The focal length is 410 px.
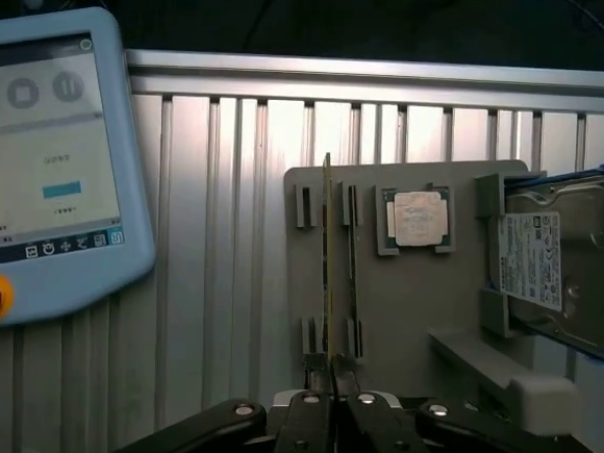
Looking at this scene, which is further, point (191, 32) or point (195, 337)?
point (191, 32)

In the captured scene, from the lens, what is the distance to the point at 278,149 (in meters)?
0.346

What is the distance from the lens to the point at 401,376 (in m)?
0.342

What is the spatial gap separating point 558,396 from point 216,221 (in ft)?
0.859

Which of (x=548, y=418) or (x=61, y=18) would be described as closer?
(x=548, y=418)

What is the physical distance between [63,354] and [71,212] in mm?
125

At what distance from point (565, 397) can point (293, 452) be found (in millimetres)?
193

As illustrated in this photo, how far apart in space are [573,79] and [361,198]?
0.219 meters

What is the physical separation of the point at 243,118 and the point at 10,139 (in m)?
0.177

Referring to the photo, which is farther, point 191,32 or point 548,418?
point 191,32

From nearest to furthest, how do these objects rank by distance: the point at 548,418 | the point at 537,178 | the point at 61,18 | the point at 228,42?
1. the point at 548,418
2. the point at 537,178
3. the point at 61,18
4. the point at 228,42

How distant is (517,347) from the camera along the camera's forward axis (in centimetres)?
34.8

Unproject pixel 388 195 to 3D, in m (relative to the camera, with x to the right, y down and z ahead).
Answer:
(0.070, -0.025, 0.331)

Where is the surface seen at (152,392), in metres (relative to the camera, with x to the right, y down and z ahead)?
(-0.126, 0.139, 0.341)

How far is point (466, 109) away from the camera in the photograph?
35.2 cm

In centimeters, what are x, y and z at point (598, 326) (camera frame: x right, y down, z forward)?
(16.2, 5.5, 22.2)

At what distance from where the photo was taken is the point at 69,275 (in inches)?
11.92

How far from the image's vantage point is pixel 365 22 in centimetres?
115.8

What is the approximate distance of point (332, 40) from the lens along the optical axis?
1.151 metres

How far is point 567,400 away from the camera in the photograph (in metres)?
0.209

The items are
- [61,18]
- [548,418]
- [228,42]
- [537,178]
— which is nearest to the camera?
[548,418]

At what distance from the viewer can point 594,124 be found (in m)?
0.356

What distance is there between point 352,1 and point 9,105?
3.519ft
